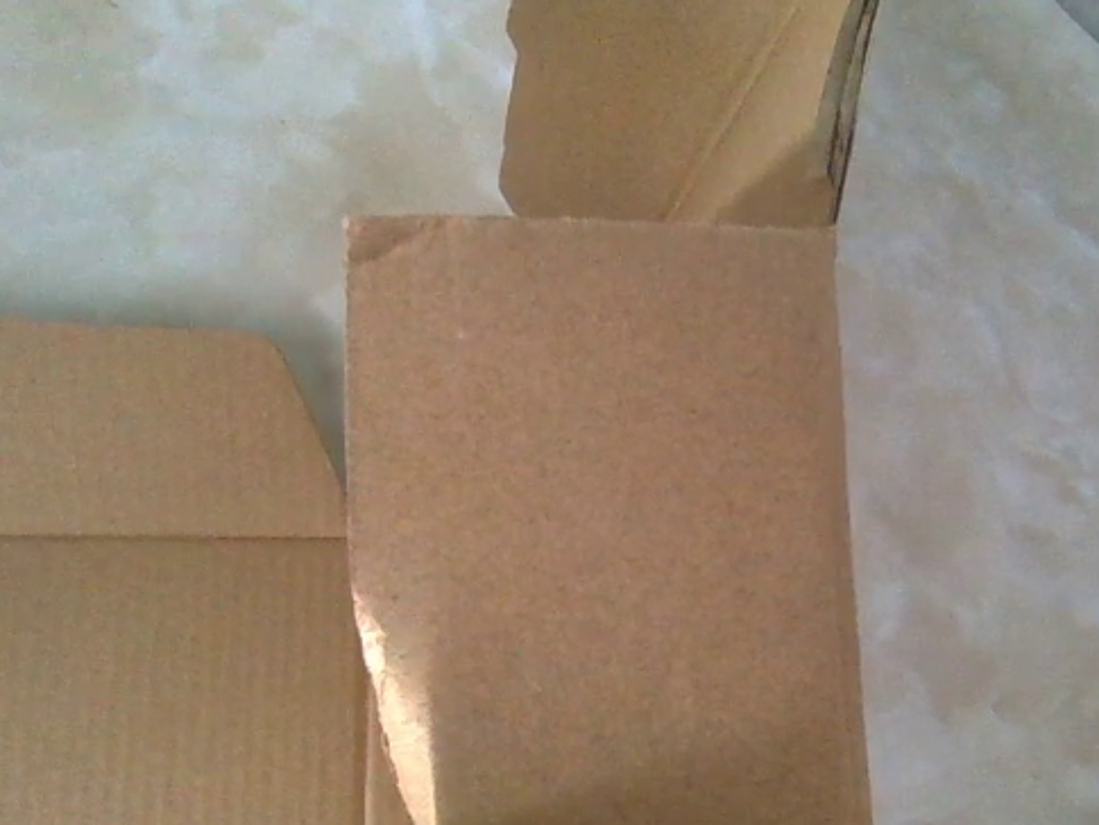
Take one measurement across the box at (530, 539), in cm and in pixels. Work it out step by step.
Physical size ≈ 4.1 cm
Opposite edges: (349, 542), (847, 534)
Size in pixels = √((847 - 349)² + (542 - 534)²) = 498 px
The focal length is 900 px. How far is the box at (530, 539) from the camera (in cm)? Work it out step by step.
Distance from the camera = focal length · physical size / size in pixels = 900 · 4.1 / 498 = 7.4 cm
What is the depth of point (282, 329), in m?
0.22
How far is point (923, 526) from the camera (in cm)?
25.7
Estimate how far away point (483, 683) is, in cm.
7.1
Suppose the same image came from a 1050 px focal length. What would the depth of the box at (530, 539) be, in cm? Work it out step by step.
Distance from the camera = focal length · physical size / size in pixels = 1050 · 4.1 / 498 = 8.6 cm
